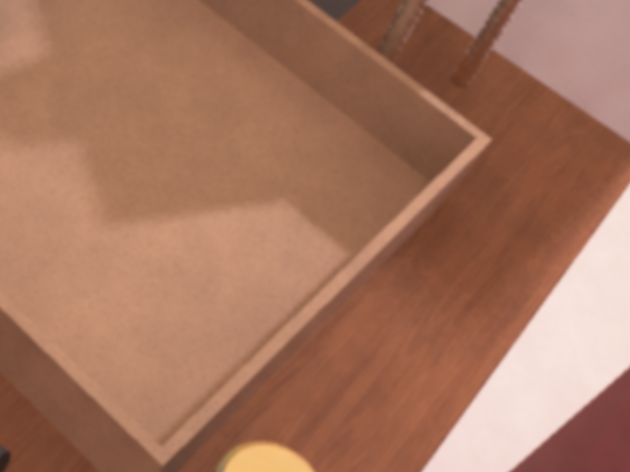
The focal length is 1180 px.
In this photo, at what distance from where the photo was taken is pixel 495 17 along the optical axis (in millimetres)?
1034

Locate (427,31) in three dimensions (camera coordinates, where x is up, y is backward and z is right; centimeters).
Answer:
(19.2, -113.4, 10.5)

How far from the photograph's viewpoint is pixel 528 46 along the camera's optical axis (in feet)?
4.613

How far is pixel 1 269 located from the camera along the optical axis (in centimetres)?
84.4

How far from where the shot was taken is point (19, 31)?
0.974 metres

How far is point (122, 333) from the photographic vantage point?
84.9 cm

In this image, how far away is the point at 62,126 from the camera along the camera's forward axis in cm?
93.4

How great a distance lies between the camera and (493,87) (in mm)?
1118

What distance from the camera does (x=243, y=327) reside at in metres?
0.885

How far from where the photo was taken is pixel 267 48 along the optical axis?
1.046m
